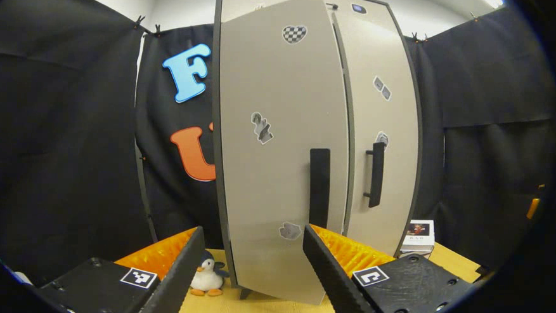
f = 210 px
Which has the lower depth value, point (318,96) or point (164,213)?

Point (318,96).

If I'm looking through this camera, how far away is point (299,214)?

~37.3 centimeters.

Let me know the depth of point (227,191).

~43.7 centimeters.

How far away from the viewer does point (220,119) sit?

~41.5 centimeters.

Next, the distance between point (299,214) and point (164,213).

~104.1 centimeters.

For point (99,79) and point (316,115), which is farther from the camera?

Point (99,79).

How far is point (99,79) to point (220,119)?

~78.0 centimeters.

